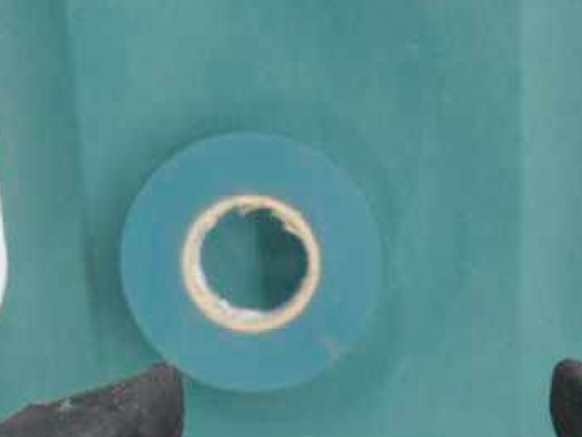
What gripper opening do I need for the blue tape roll?
A: 15 cm
B: 7 cm
B: 7 cm

